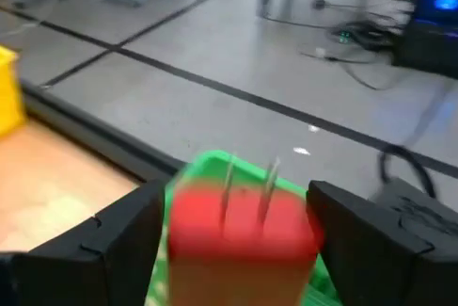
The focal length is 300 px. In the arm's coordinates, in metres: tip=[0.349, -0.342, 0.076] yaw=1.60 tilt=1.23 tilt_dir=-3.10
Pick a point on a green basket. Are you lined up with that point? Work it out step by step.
Green basket: at (213, 170)
Going straight down, the gripper lands at: (231, 276)
Offset right in the image: about -0.007 m
Offset up in the image: about 0.021 m
Image right, in the arm's axes = (cos(yaw), sin(yaw)) = (cos(1.60), sin(1.60)) = (-0.029, 1.000)
Image up, in the arm's axes = (-sin(yaw), cos(yaw)) = (-1.000, -0.029)
Move = offset right * image right + offset up * image up = -0.007 * (-0.029, 1.000) + 0.021 * (-1.000, -0.029) = (-0.021, -0.008) m
Target = tip + move = (0.349, -0.342) + (-0.021, -0.008) = (0.328, -0.350) m
Length of the move = sqrt((-0.021)^2 + (-0.008)^2) = 0.022 m
Lined up (within 0.02 m)? 0.022 >= 0.02, so no
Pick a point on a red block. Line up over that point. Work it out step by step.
Red block: at (240, 226)
Going straight down, the gripper lands at: (231, 276)
Offset right in the image: about 0.000 m
Offset up in the image: about -0.021 m (measured in the arm's xy plane; from this camera angle, the point appears above the landing spot)
Image right, in the arm's axes = (cos(yaw), sin(yaw)) = (cos(1.60), sin(1.60)) = (-0.029, 1.000)
Image up, in the arm's axes = (-sin(yaw), cos(yaw)) = (-1.000, -0.029)
Move = offset right * image right + offset up * image up = 0.000 * (-0.029, 1.000) + (-0.021) * (-1.000, -0.029) = (0.021, 0.001) m
Target = tip + move = (0.349, -0.342) + (0.021, 0.001) = (0.370, -0.341) m
Length of the move = sqrt(0.021^2 + 0.001^2) = 0.021 m
Lined up already (within 0.02 m)? 0.021 >= 0.02, so no
